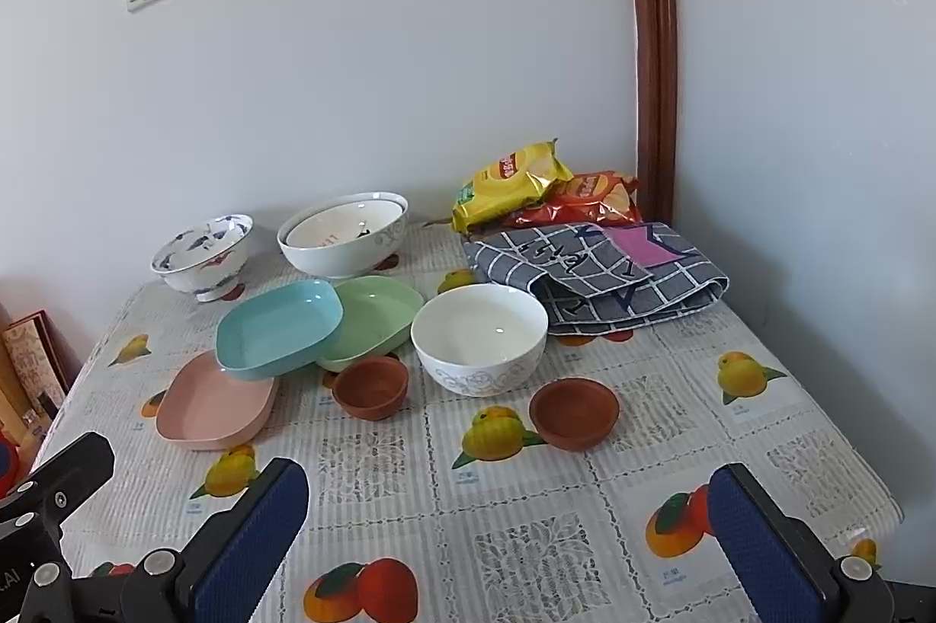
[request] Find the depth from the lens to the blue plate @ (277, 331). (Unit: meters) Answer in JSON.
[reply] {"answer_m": 0.464}
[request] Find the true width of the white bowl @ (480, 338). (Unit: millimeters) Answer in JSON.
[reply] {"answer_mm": 119}
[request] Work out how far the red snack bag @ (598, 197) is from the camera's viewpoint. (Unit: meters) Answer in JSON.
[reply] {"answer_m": 0.626}
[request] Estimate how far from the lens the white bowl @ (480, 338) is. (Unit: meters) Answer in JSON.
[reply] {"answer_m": 0.459}
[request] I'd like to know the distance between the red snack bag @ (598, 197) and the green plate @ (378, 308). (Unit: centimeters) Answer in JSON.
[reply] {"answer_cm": 33.1}
